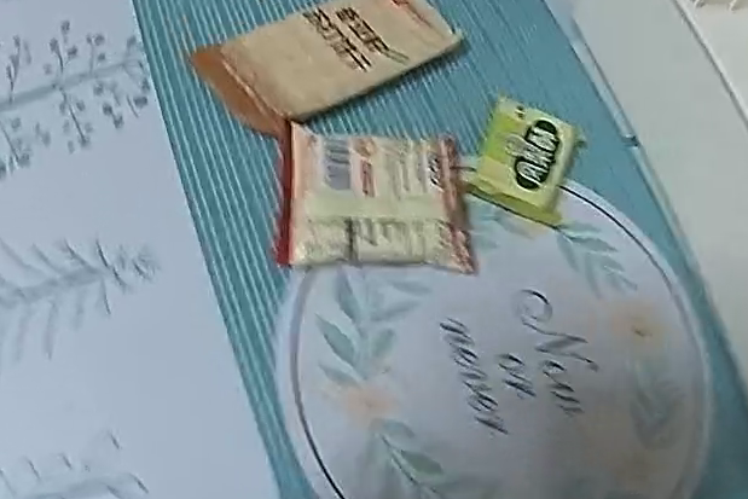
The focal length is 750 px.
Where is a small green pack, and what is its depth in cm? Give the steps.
Pixel: (532, 154)
Opposite edges: (480, 144), (567, 178)
Size in pixels = √((567 - 480)² + (178 - 144)²) = 93 px
Real size ≈ 4.3 cm
Distance = focal length · real size / size in pixels = 750 · 4.3 / 93 = 34.7 cm
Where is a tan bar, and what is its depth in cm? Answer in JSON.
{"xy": [332, 61], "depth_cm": 33.0}
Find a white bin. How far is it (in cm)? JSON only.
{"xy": [707, 151], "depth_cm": 30.9}
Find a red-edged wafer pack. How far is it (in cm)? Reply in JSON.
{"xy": [375, 199], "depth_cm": 31.0}
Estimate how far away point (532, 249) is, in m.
0.332
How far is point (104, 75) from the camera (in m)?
0.324
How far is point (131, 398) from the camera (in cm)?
27.9
